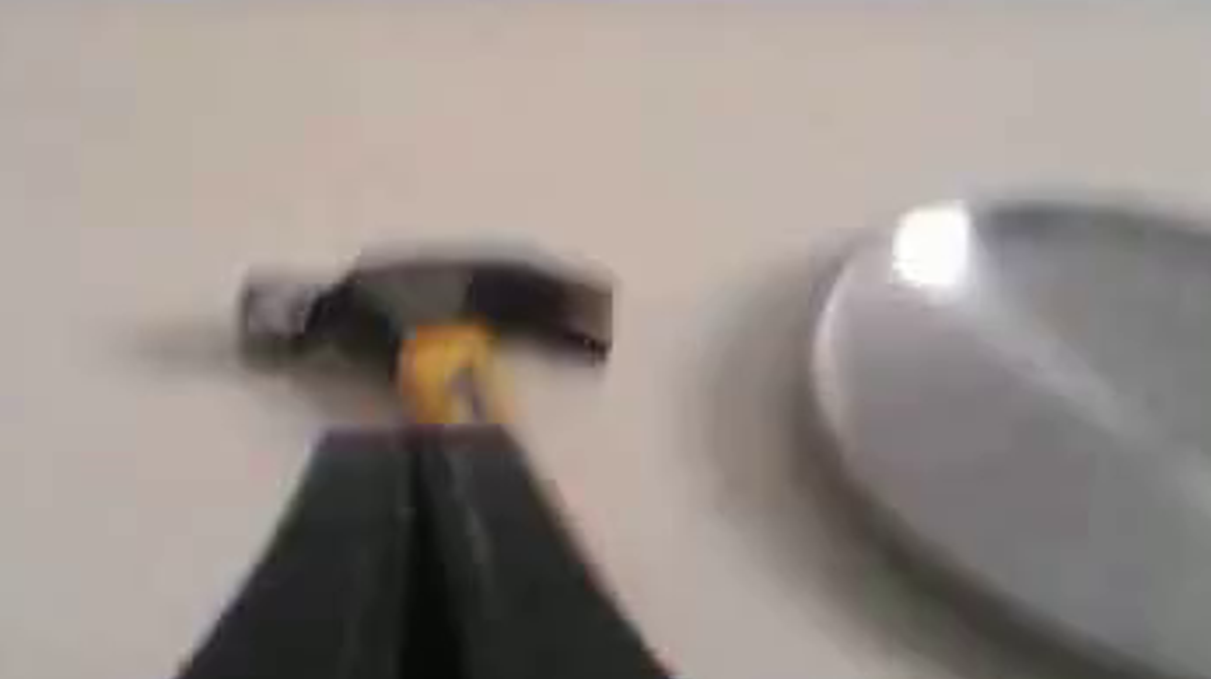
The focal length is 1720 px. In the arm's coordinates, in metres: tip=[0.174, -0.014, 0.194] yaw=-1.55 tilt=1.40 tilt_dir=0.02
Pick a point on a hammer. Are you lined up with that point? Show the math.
Hammer: pixel (428, 316)
Where the gripper would land if lowered straight down: below the image
Error right in the image ~ 0.006 m
Error up in the image ~ 0.306 m
Image right, in the arm's axes = (cos(yaw), sin(yaw)) = (cos(-1.55), sin(-1.55)) = (0.021, -1.000)
Image up, in the arm's axes = (-sin(yaw), cos(yaw)) = (1.000, 0.021)
Move = error right * image right + error up * image up = 0.006 * (0.021, -1.000) + 0.306 * (1.000, 0.021) = (0.306, 0.000) m
Target = tip + move = (0.174, -0.014) + (0.306, 0.000) = (0.480, -0.014) m
Distance to move = sqrt(0.306**2 + 0.000**2) = 0.306 m
Lined up (within 0.02 m)? 0.306 >= 0.02, so no
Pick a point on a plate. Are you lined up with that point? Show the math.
Plate: pixel (1188, 442)
Where the gripper would land if lowered straight down: below the image
Error right in the image ~ 0.217 m
Error up in the image ~ 0.282 m
Image right, in the arm's axes = (cos(yaw), sin(yaw)) = (cos(-1.55), sin(-1.55)) = (0.021, -1.000)
Image up, in the arm's axes = (-sin(yaw), cos(yaw)) = (1.000, 0.021)
Move = error right * image right + error up * image up = 0.217 * (0.021, -1.000) + 0.282 * (1.000, 0.021) = (0.287, -0.211) m
Target = tip + move = (0.174, -0.014) + (0.287, -0.211) = (0.461, -0.225) m
Distance to move = sqrt(0.287**2 + (-0.211)**2) = 0.356 m
Lined up (within 0.02 m)? 0.356 >= 0.02, so no
